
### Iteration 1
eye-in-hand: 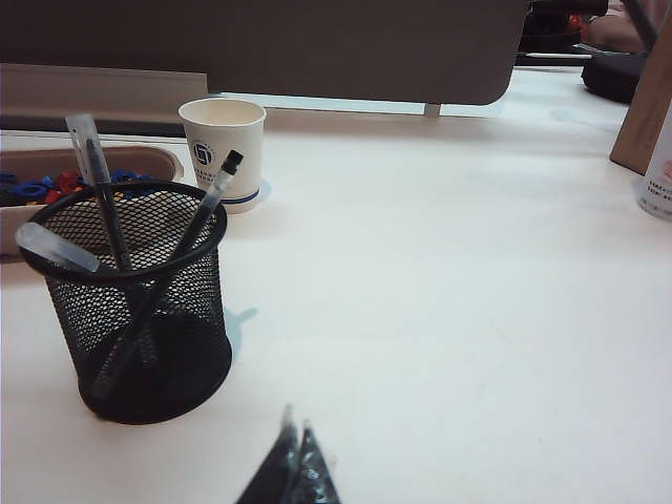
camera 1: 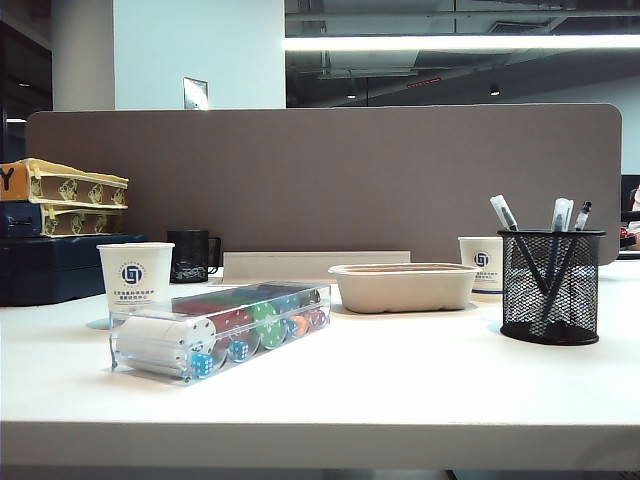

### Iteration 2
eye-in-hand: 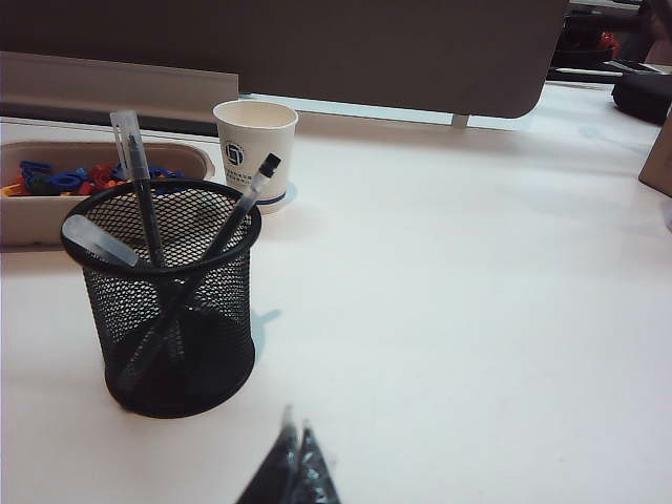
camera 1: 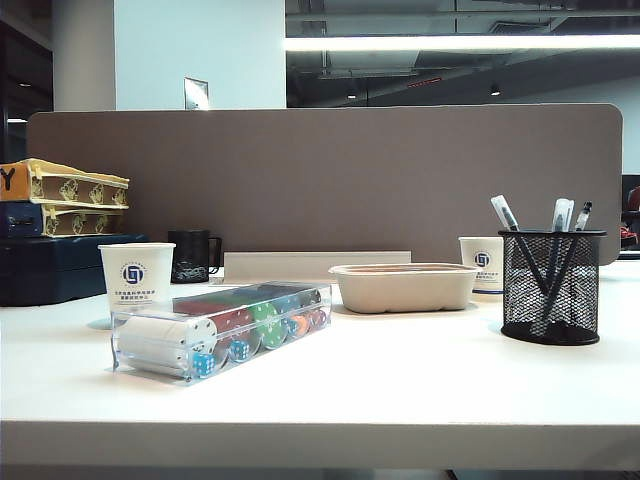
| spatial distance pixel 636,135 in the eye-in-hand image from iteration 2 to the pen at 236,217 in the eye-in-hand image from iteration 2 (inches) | 29.5 |
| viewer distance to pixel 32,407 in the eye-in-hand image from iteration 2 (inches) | 9.8 |
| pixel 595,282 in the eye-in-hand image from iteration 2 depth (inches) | 15.6 |
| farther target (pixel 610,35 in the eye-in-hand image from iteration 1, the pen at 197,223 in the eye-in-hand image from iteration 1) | pixel 610,35 in the eye-in-hand image from iteration 1 |
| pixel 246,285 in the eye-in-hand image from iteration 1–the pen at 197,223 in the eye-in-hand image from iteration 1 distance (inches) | 4.7 |
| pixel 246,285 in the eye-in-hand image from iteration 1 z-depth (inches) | 13.8 |
